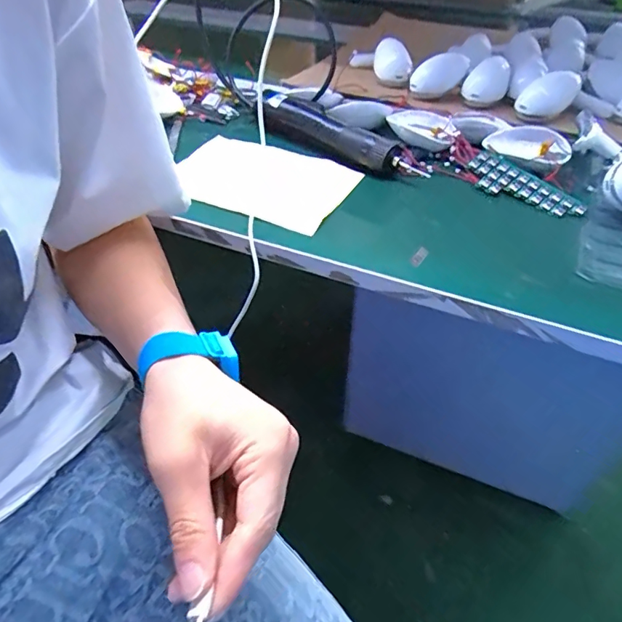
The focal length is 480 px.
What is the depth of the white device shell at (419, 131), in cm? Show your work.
Endpoints: (386, 118), (455, 139)
Real size ≈ 8.1 cm
Size in the image = √((455 − 386)² + (139 − 118)²) = 72 px
Distance from the camera = focal length × real size / size in the image = 480 × 8.1 / 72 = 54.0 cm
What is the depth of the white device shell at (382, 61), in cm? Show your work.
Endpoints: (349, 61), (412, 61)
Real size ≈ 8.8 cm
Size in the image = 412 − 349 = 63 px
Distance from the camera = focal length × real size / size in the image = 480 × 8.8 / 63 = 67.0 cm
